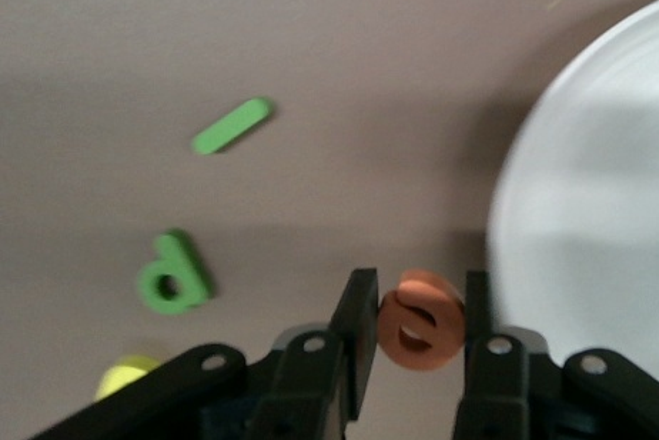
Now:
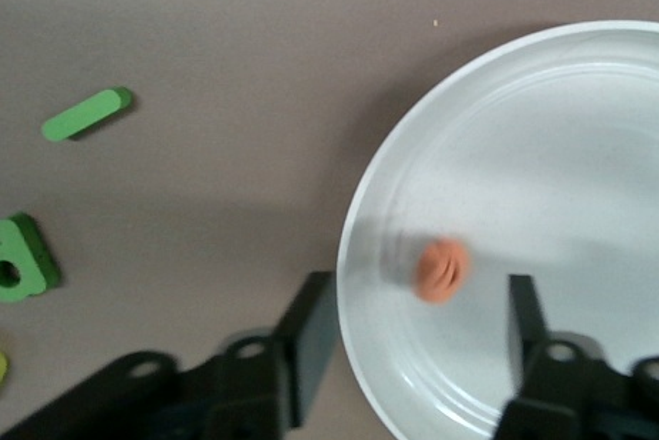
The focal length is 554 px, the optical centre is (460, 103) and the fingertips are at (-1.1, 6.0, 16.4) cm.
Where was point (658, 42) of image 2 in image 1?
out of view
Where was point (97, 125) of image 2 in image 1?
[242, 136]
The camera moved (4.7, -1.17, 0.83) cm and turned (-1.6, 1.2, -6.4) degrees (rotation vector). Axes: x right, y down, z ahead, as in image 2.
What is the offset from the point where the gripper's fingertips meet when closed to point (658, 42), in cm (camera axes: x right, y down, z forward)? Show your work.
Same point in image 1: out of view, so can't triangulate
Depth by eye: about 19.6 cm
Right of the camera = (x - centre x) * depth / focal length = (658 - 460) * 19.6 / 554 = 7.0 cm
Down from the camera = (y - centre y) * depth / focal length = (42 - 103) * 19.6 / 554 = -2.2 cm
Offset = (right, down, depth) - fingertips = (7.0, -2.2, 19.6) - (-1.1, 6.0, 16.4) = (8.1, -8.2, 3.2) cm
Is that point where the fingertips would close? no
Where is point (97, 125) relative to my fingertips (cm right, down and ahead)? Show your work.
Same point in image 1: (242, 136)
Lens distortion: small
Without the rotation = (242, 136) rotated by (1.6, -1.2, 6.4) degrees = (227, 95)
Parallax in x = 227 - 97 = 130 px
Pixels from centre = 227 - 460 = -233 px
Depth = (focal length * move right - pixels from centre * move ahead) / parallax = (554 * 4.7 - (-233) * 0.83) / 130 = (2603.8 - (-193.39)) / 130 = 2797.19 / 130 = 21.5 cm
Right of the camera = (x - centre x) * depth / focal length = (97 - 460) * 21.5 / 554 = -14.1 cm
Down from the camera = (y - centre y) * depth / focal length = (125 - 103) * 21.5 / 554 = 0.9 cm
Offset = (right, down, depth) - fingertips = (-14.1, 0.9, 21.5) - (-1.1, 6.0, 16.4) = (-13.0, -5.1, 5.1) cm
Is that point where the fingertips would close? no
